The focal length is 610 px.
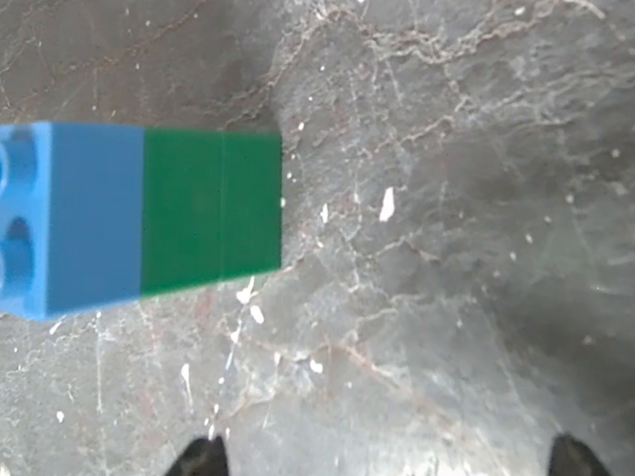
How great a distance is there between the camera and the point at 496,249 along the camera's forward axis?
0.119 meters

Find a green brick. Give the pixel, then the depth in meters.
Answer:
(215, 211), 0.143 meters

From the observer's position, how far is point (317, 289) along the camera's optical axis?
0.149 meters

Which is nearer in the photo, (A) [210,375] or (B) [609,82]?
(B) [609,82]

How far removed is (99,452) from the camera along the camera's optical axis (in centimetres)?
21.1

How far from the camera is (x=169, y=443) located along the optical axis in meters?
0.188

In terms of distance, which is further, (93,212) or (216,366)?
(216,366)

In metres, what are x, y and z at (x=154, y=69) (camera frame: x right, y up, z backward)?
(-0.047, 0.047, -0.183)

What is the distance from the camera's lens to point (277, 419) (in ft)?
0.528

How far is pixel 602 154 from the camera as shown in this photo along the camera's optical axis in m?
0.103

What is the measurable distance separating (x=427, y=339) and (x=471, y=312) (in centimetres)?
1.2

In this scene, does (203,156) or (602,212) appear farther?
(203,156)

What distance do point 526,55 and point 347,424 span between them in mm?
85

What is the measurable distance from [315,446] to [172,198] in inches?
2.48

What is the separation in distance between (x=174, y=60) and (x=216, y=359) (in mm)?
78

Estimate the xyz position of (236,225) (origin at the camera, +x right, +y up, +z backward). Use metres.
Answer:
(-0.018, 0.004, -0.147)

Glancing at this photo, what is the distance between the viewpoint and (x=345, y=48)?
0.138 meters

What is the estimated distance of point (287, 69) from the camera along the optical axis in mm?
150
